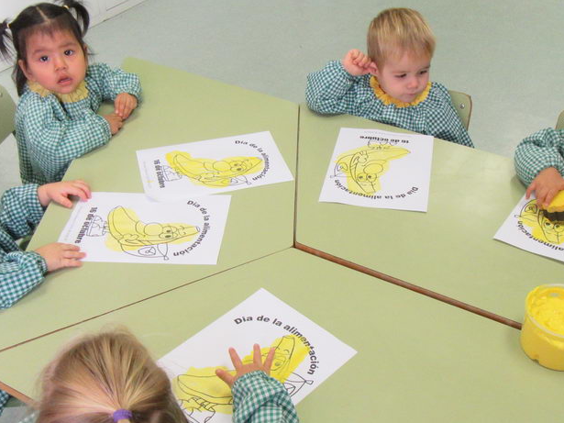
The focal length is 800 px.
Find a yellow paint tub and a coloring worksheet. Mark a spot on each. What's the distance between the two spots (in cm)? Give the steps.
Yellow paint tub: at (560, 327), depth ≈ 106.8 cm
Coloring worksheet: at (242, 333), depth ≈ 110.7 cm
Gap in the image plane ≈ 42.8 cm
Depth gap = 110.7 - 106.8 = 3.9 cm
Distance = sqrt(gap in the image plane^2 + depth gap^2) = sqrt(42.8^2 + 3.9^2) = 43.0 cm
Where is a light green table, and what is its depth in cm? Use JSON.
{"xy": [120, 172], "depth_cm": 140.7}
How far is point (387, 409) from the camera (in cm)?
101.6
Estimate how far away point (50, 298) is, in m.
1.157
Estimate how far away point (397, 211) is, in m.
1.324
